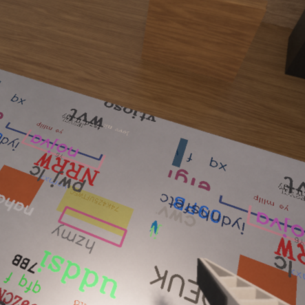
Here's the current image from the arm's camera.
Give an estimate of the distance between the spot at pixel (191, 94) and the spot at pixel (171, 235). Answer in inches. 50.9 inches
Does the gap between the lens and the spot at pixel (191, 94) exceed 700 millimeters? Yes
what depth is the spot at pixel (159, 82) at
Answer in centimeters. 154.0 centimeters
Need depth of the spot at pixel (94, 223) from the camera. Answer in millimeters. 282 millimeters
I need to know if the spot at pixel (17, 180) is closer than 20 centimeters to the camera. No
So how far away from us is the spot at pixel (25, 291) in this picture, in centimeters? 24.1 centimeters
